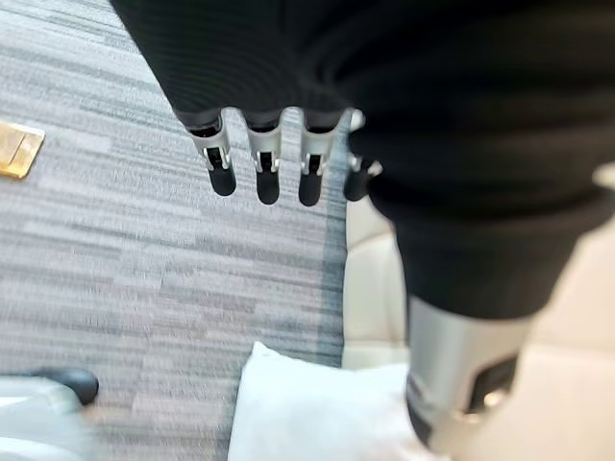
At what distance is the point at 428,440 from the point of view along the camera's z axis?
3.55 inches

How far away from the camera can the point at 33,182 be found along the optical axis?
1.774 feet

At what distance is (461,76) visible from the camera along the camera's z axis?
45 millimetres

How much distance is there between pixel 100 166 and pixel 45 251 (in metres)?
0.18

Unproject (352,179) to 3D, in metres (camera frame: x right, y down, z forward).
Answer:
(0.020, -0.036, 0.155)

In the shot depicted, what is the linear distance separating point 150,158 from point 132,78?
0.655 ft

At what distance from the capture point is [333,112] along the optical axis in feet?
0.36

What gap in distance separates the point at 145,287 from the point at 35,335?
0.558 ft

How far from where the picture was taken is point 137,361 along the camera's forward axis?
51.7 centimetres

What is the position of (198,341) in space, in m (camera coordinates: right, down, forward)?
(-0.211, 0.172, 0.553)

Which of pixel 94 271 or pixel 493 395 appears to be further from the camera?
pixel 94 271

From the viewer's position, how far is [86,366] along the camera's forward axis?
0.49 meters

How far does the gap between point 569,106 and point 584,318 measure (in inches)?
13.90

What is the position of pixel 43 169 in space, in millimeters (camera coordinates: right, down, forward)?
(-496, -145, 553)

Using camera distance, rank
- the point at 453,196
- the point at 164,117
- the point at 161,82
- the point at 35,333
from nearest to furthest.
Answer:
the point at 453,196 < the point at 161,82 < the point at 35,333 < the point at 164,117

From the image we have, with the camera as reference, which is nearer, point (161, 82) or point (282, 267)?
point (161, 82)

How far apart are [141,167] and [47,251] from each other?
8.65 inches

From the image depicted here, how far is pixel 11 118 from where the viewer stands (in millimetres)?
559

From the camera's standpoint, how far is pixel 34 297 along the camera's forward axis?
19.46 inches

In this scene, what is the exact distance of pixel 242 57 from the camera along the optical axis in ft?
0.23

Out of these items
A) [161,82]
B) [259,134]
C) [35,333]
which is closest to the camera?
[161,82]

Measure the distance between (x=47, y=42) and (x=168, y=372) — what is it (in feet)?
2.37

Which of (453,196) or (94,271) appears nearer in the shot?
(453,196)
